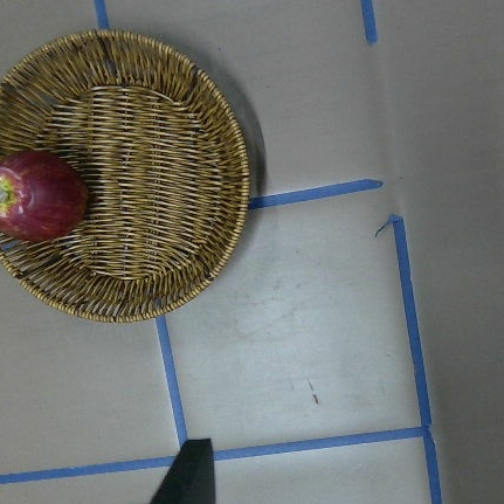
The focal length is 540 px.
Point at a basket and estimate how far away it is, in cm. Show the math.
Position in the image: (146, 172)
Endpoints: (111, 30), (111, 322)
Span in pixels = 322 - 30 = 292 px
True span: about 25.0 cm
Depth = focal length * true span / span in pixels = 540 * 25.0 / 292 = 46.2 cm
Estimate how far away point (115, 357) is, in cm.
53.1
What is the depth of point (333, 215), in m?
0.499
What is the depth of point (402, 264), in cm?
49.8
